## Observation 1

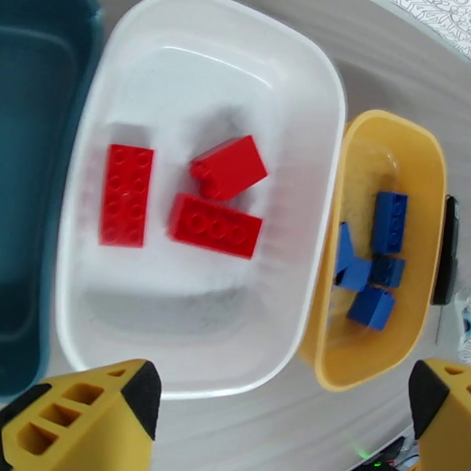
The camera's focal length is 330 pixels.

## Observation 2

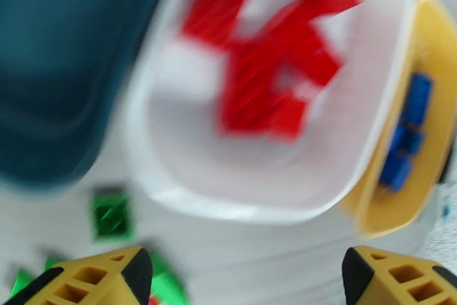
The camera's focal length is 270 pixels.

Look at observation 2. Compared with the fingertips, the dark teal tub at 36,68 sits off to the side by 133 mm left.
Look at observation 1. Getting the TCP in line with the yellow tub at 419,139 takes 137 mm right and 33 mm up.
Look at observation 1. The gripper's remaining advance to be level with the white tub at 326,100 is 170 mm.
